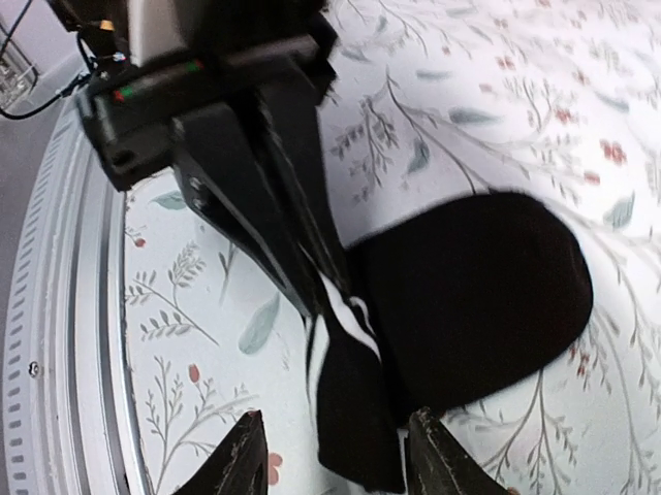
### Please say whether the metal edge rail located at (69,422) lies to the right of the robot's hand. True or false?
False.

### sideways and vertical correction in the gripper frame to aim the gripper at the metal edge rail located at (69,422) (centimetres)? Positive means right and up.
[-14.2, -5.7]

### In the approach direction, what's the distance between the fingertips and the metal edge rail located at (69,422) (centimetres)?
2.1

